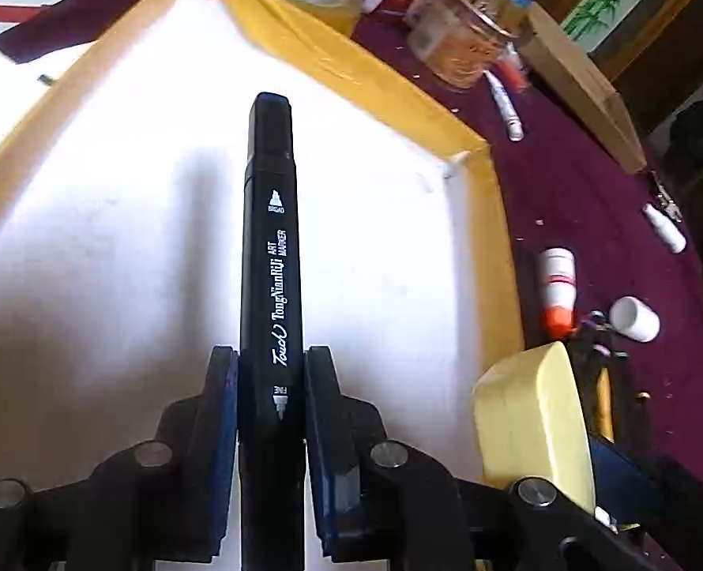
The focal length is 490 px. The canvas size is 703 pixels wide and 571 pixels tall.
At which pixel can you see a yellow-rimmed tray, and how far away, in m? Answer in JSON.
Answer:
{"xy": [103, 271], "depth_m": 0.158}

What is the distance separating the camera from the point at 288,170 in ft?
0.453

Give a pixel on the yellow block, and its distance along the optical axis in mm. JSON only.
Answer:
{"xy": [531, 433], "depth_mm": 101}

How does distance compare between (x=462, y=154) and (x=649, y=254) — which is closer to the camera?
(x=462, y=154)

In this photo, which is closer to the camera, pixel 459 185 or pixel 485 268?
pixel 485 268

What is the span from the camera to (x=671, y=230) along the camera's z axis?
61.6 cm

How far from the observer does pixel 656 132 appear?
4.061 meters

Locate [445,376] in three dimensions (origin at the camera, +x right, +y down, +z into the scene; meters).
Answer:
(0.050, 0.047, 0.248)

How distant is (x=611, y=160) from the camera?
0.647 meters

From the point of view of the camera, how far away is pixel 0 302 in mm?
128

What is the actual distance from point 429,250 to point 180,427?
0.219 meters

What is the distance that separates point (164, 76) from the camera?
21.4 cm

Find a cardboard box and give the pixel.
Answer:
(586, 89)

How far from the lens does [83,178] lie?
16.6 cm

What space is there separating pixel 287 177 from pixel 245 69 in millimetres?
156

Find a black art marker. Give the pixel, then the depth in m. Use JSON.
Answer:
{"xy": [268, 302], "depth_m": 0.119}

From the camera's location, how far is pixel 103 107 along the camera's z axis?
0.602 feet

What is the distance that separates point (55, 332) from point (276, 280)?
8.0cm

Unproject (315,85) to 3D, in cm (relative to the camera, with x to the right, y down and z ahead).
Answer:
(-2.0, -12.6, 29.0)

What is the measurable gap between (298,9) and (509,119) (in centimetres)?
28.0

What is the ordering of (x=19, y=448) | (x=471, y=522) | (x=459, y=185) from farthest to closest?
(x=459, y=185) → (x=19, y=448) → (x=471, y=522)
